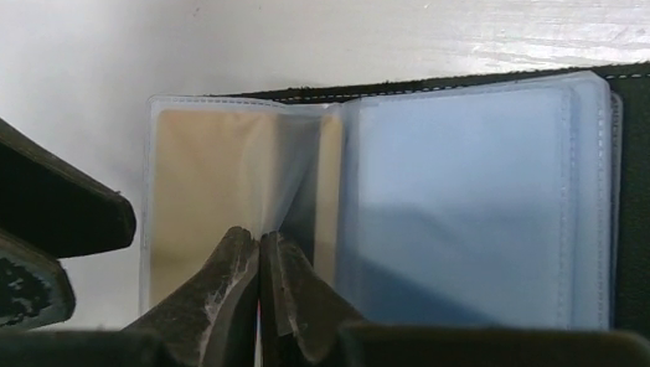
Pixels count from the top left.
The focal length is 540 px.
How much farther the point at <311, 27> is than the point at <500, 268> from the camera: 46 mm.
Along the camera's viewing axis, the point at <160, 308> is 88 mm out.
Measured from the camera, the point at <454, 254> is 135 mm away.
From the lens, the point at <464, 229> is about 135 mm away.
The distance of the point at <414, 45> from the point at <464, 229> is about 54 mm.
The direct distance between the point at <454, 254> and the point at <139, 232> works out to 148 mm.
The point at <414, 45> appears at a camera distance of 153 mm.
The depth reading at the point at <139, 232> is 230 mm.
